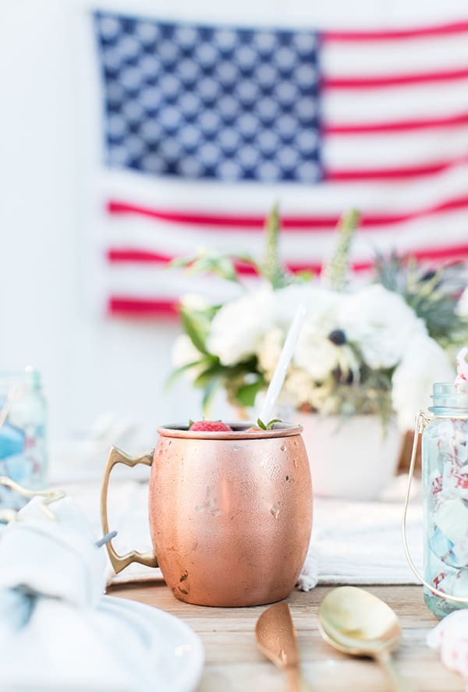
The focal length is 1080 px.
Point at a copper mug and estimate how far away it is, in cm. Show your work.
Position in the image: (224, 512)
Edge pixels: (102, 487), (310, 530)
Size in pixels = √((310 − 102)² + (530 − 487)²) = 212 px
Physical size ≈ 11.8 cm
Distance from the camera = focal length × physical size / size in pixels = 1080 × 11.8 / 212 = 60.1 cm
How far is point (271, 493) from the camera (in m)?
0.603
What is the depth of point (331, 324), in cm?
92.3
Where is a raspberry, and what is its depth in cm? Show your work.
Position in the image: (210, 426)
Edge pixels: (190, 425), (232, 428)
Size in pixels = √((232 − 190)² + (428 − 425)²) = 42 px
Physical size ≈ 2.4 cm
Distance from the camera = focal length × physical size / size in pixels = 1080 × 2.4 / 42 = 61.7 cm
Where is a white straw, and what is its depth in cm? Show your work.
Position in the image: (283, 364)
Edge pixels: (263, 420), (303, 305)
Size in pixels = √((303 − 263)² + (420 − 305)²) = 122 px
Physical size ≈ 7.5 cm
Distance from the camera = focal length × physical size / size in pixels = 1080 × 7.5 / 122 = 66.4 cm
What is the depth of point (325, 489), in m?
0.956
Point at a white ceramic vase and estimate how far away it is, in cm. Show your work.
Position in the image: (350, 454)
Edge pixels: (294, 421), (395, 470)
Size in pixels = √((395 − 294)² + (470 − 421)²) = 112 px
Physical size ≈ 9.9 cm
Distance from the camera = focal length × physical size / size in pixels = 1080 × 9.9 / 112 = 95.5 cm
